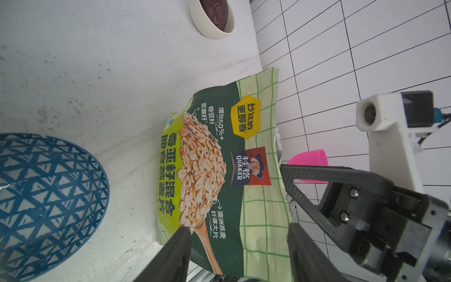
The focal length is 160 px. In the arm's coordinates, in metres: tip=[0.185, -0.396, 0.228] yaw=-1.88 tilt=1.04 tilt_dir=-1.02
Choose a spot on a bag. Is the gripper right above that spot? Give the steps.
Bag: pixel (221, 189)
Going straight down, the gripper lands at: (128, 203)
Offset right in the image ~ 0.055 m
Offset up in the image ~ 0.020 m
Image right, in the arm's axes = (cos(yaw), sin(yaw)) = (cos(-1.88), sin(-1.88)) = (-0.304, -0.953)
Image up, in the arm's axes = (-sin(yaw), cos(yaw)) = (0.953, -0.304)
Move = offset right * image right + offset up * image up = 0.055 * (-0.304, -0.953) + 0.020 * (0.953, -0.304) = (0.002, -0.058) m
Goal = tip + move = (0.185, -0.396) + (0.002, -0.058) = (0.187, -0.454) m
Length of the move = sqrt(0.002**2 + (-0.058)**2) = 0.058 m
Lined up (within 0.02 m)? 0.058 >= 0.02, so no
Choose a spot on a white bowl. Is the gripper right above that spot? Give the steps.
White bowl: pixel (209, 29)
Going straight down, the gripper lands at: (128, 203)
Offset right in the image ~ 0.094 m
Offset up in the image ~ 0.326 m
Image right, in the arm's axes = (cos(yaw), sin(yaw)) = (cos(-1.88), sin(-1.88)) = (-0.304, -0.953)
Image up, in the arm's axes = (-sin(yaw), cos(yaw)) = (0.953, -0.304)
Move = offset right * image right + offset up * image up = 0.094 * (-0.304, -0.953) + 0.326 * (0.953, -0.304) = (0.282, -0.189) m
Goal = tip + move = (0.185, -0.396) + (0.282, -0.189) = (0.467, -0.585) m
Length of the move = sqrt(0.282**2 + (-0.189)**2) = 0.339 m
Lined up (within 0.02 m)? 0.339 >= 0.02, so no
